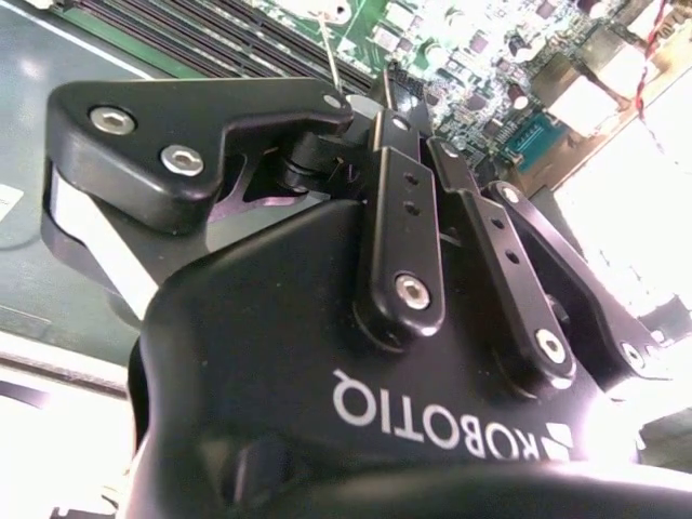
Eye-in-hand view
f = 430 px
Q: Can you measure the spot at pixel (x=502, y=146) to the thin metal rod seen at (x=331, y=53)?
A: I get 10 cm.
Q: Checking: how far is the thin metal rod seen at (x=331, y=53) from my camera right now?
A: Its depth is about 19 cm.
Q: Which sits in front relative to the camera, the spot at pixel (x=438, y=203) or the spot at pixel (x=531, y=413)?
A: The spot at pixel (x=531, y=413) is nearer the lens.
